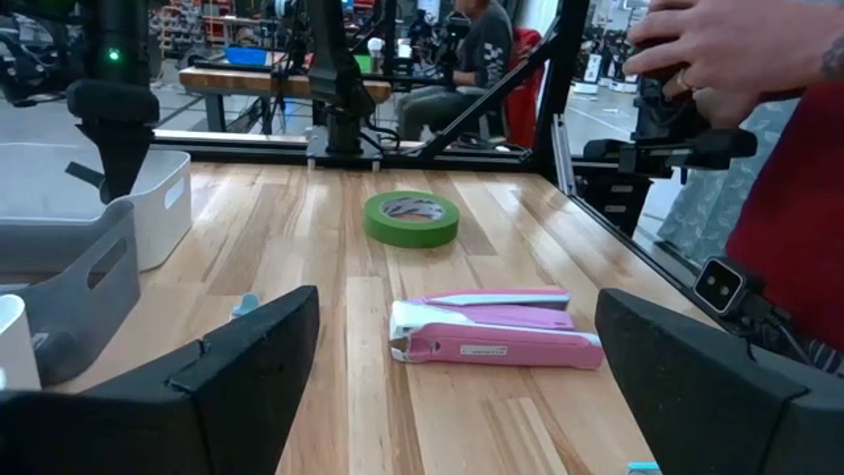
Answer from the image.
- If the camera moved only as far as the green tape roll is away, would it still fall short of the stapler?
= no
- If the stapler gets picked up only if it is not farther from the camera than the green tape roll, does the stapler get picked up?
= yes
